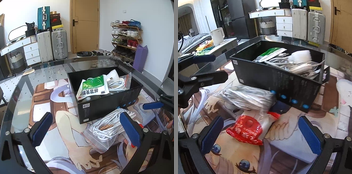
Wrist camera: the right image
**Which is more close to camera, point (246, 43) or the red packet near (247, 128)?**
The red packet near (247, 128)

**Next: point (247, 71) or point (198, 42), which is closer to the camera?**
Point (247, 71)

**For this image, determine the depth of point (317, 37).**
134.0 cm

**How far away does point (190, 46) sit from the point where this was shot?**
120.4 cm

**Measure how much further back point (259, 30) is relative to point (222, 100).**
186.0 cm

